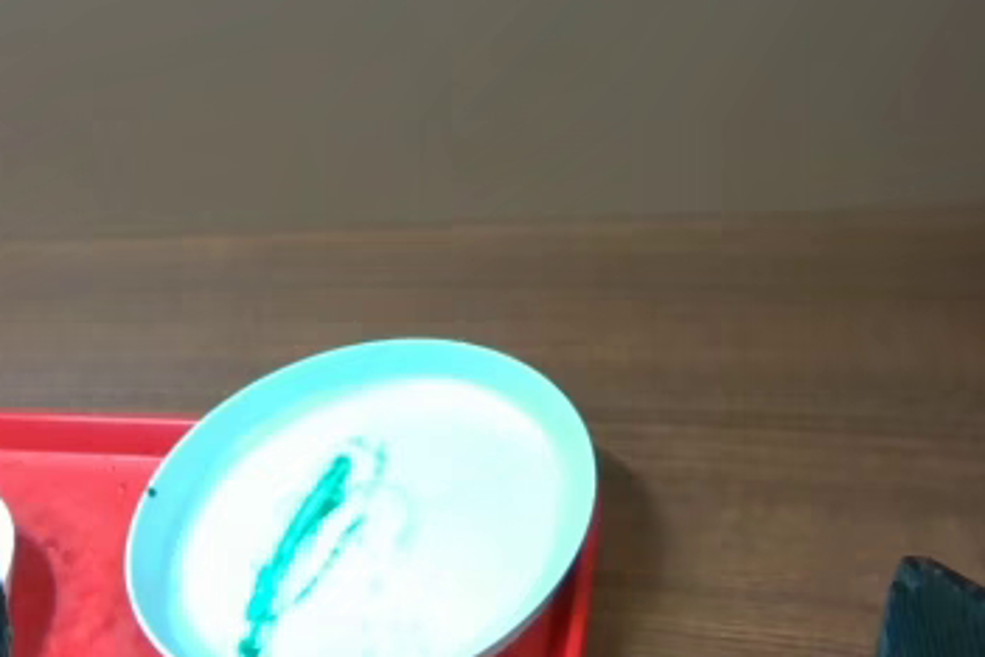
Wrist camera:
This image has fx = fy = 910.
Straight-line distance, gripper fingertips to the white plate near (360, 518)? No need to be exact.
11 in
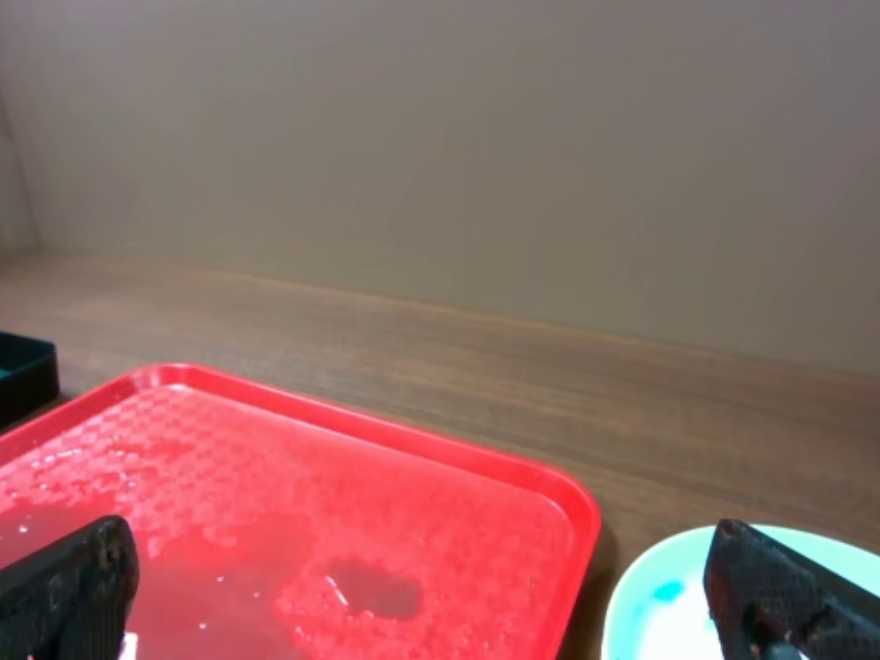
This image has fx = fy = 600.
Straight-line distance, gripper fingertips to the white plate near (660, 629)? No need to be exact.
10 in
